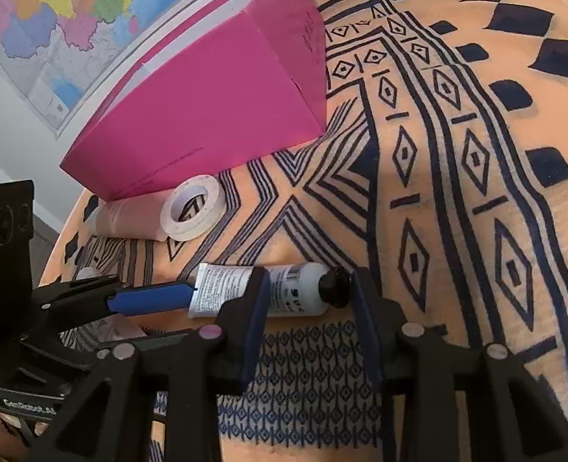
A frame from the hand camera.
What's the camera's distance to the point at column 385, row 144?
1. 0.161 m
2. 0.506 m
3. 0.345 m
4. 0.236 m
1

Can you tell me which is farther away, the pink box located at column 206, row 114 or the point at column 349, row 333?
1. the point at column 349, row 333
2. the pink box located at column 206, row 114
2

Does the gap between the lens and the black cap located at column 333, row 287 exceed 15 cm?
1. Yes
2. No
2

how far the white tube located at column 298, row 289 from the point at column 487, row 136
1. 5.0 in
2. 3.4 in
1

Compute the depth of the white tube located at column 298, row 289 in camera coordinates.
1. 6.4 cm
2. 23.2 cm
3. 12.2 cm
3

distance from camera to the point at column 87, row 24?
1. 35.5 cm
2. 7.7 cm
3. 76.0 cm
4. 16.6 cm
1

